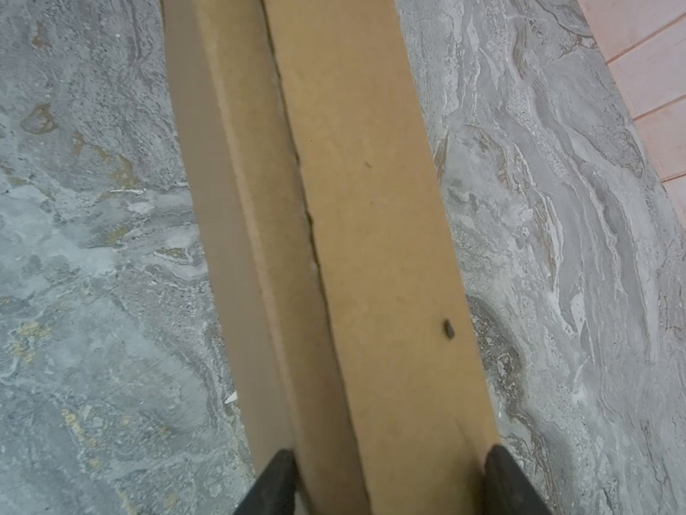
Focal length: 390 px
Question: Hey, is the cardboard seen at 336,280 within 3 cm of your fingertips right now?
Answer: nope

